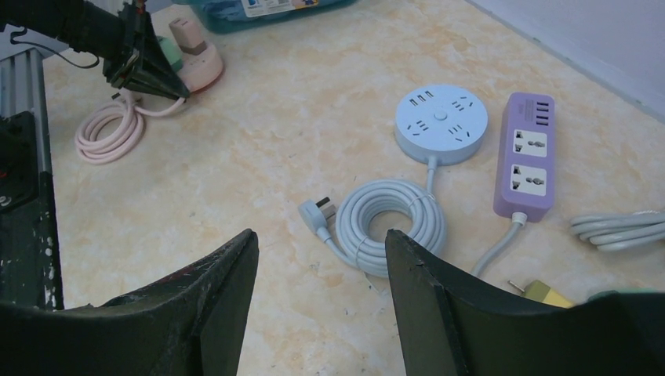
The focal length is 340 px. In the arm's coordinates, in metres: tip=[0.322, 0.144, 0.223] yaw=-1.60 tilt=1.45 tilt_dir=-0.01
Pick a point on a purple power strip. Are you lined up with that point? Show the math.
Purple power strip: pixel (525, 166)
Where the gripper would land if lowered vertically: (350, 331)
Gap right in the picture ~ 0.192 m
Gap up in the picture ~ 0.153 m
Picture right, in the arm's axes = (cos(yaw), sin(yaw)) = (cos(-1.60), sin(-1.60)) = (-0.029, -1.000)
Picture up, in the arm's axes = (-sin(yaw), cos(yaw)) = (1.000, -0.029)
Move = gap right * picture right + gap up * picture up = 0.192 * (-0.029, -1.000) + 0.153 * (1.000, -0.029) = (0.147, -0.196) m
Goal = tip + move = (0.322, 0.144) + (0.147, -0.196) = (0.469, -0.052) m
Distance to move = sqrt(0.147**2 + (-0.196)**2) = 0.245 m
Lined up (within 0.02 m)? 0.245 >= 0.02, so no
